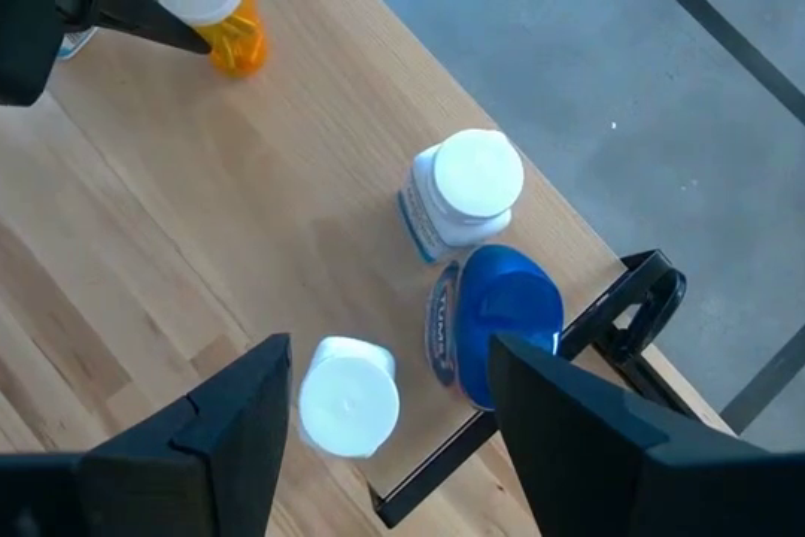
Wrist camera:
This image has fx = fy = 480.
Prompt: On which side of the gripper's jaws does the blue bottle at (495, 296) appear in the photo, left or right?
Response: Right.

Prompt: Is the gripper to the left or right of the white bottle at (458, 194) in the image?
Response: Left.

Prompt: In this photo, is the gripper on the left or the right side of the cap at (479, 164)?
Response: Left.

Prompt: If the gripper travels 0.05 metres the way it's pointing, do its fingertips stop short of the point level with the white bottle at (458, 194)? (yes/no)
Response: Yes.

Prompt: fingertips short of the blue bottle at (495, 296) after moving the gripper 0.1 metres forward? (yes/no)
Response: No.

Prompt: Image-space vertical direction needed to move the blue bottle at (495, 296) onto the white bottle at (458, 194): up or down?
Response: Up.

